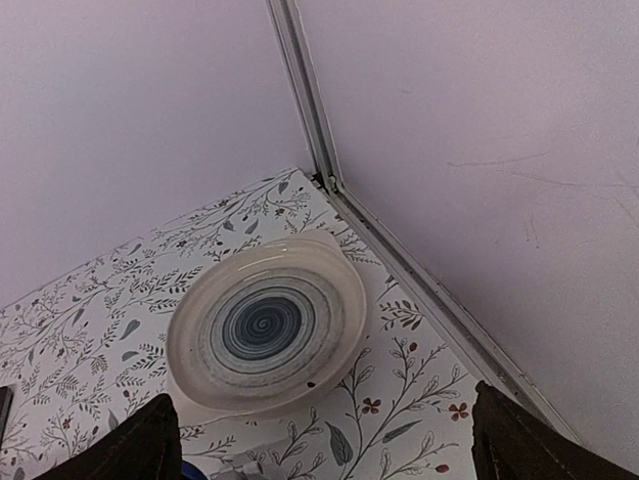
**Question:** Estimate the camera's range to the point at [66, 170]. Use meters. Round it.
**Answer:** 0.40 meters

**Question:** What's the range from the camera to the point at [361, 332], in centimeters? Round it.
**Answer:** 25 centimeters

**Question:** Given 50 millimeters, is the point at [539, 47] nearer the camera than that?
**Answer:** no

